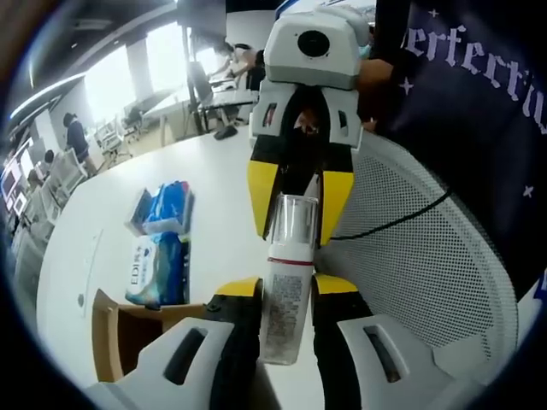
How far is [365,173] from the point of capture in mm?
233

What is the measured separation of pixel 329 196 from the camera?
11.2 cm

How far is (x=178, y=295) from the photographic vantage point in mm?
232

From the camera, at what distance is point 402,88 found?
6.55 inches

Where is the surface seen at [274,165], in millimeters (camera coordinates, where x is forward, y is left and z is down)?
(118, 4, -21)

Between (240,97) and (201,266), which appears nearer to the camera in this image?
(201,266)

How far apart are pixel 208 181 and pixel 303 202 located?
419 mm

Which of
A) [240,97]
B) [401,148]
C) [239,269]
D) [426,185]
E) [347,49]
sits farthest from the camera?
[240,97]

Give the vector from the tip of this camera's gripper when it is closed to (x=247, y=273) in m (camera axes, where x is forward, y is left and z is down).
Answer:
(0.160, 0.055, 0.078)

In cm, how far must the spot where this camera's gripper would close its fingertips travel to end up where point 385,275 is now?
17.4

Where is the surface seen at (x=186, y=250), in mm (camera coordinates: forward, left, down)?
(314, 188, 105)

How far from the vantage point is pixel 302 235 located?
10.8 centimetres

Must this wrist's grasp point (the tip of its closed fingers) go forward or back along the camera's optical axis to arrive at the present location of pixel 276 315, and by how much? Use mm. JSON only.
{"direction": "back", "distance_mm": 31}

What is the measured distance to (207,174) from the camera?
494 millimetres

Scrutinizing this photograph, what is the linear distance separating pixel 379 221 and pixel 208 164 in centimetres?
49.9

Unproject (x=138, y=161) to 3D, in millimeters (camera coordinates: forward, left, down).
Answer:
(608, 631, -160)

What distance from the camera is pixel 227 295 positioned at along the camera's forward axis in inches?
3.18

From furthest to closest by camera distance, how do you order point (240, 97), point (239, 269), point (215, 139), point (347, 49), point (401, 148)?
point (240, 97) > point (215, 139) > point (239, 269) > point (401, 148) > point (347, 49)

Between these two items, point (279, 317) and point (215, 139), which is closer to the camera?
point (279, 317)

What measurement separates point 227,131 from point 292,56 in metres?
0.629

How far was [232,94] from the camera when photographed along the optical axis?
2.847 feet

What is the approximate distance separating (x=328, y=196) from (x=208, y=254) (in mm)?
281

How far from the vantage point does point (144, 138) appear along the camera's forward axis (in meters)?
2.961

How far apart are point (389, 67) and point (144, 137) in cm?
447.2

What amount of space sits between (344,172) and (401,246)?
0.153m

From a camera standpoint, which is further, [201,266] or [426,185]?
[201,266]

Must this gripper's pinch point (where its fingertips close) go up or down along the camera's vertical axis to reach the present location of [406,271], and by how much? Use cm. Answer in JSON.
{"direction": "down", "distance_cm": 4.2}
